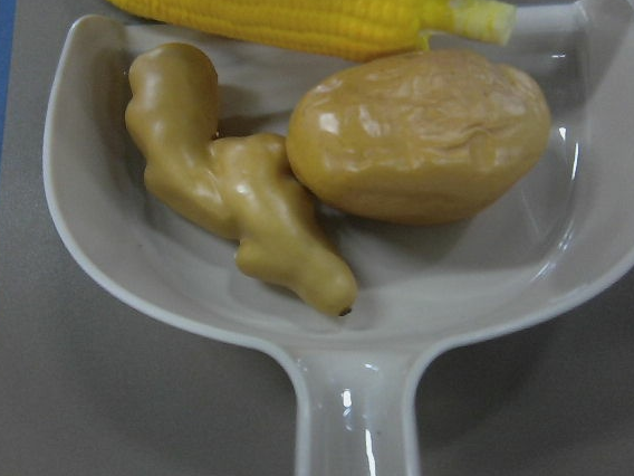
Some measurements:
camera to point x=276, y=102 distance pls 23.8 cm
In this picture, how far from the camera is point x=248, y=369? 20.4 cm
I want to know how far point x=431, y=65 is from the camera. 17.9 cm
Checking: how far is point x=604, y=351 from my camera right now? 19.9 cm
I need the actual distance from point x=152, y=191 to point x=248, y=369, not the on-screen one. 8.4 cm
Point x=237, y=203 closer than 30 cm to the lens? yes
